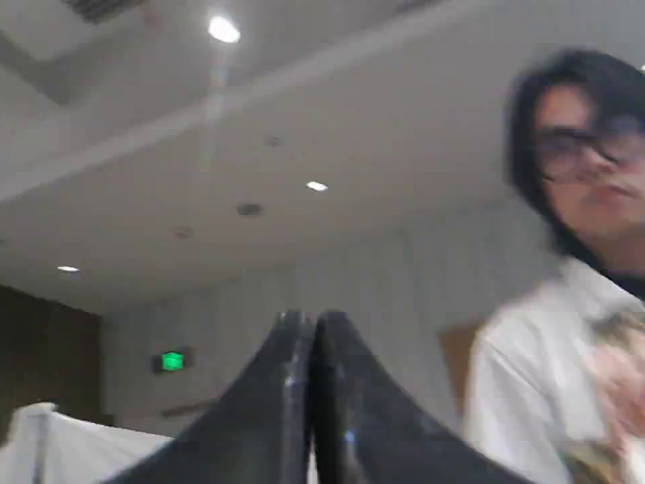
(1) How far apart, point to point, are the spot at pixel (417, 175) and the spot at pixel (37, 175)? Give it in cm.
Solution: Just about 211 cm.
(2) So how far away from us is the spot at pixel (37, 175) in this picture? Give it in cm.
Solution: Approximately 320 cm.
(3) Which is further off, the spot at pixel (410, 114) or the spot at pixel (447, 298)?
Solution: That's the spot at pixel (447, 298).
